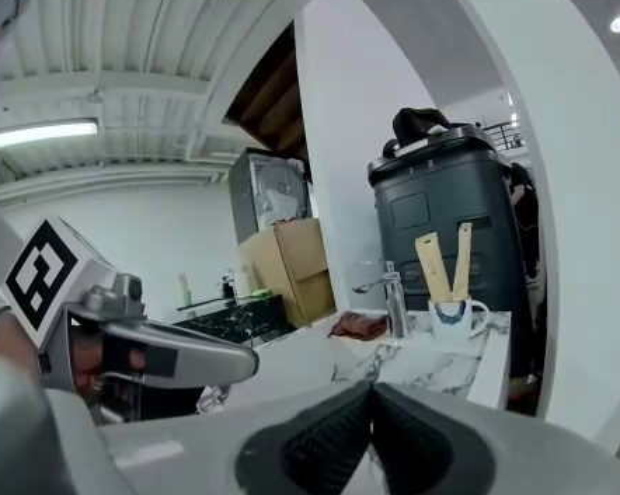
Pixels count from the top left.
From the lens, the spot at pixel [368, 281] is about 40 inches away.
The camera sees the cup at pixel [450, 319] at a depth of 11 inches.
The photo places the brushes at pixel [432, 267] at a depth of 12 inches.
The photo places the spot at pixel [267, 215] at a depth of 70 inches.
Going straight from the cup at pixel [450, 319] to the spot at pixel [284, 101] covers 96 inches.
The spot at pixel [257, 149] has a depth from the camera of 71 inches.
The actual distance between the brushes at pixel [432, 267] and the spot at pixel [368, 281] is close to 28 inches.
